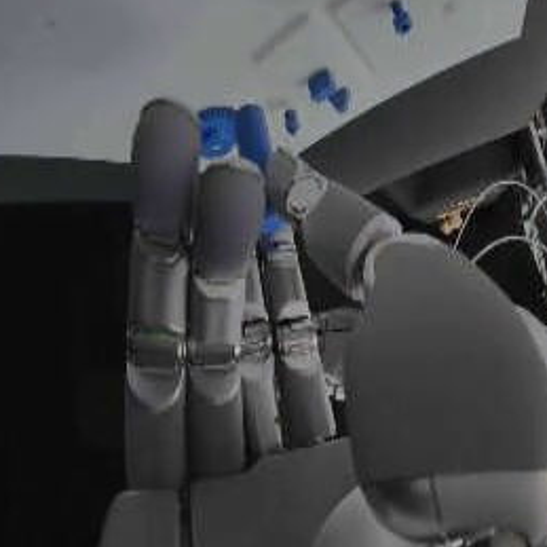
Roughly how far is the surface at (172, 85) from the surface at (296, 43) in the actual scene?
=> 3.9 in.
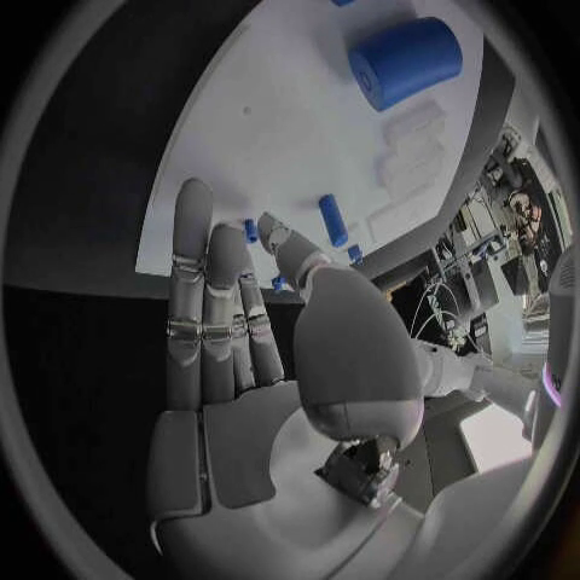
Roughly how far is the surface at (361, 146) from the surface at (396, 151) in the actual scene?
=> 1.6 in.
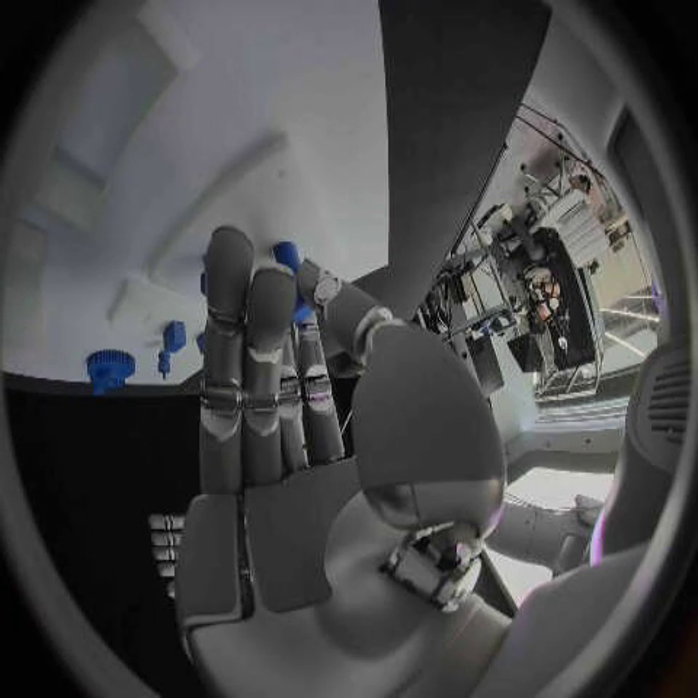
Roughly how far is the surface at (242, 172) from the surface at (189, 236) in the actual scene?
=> 1.7 in.
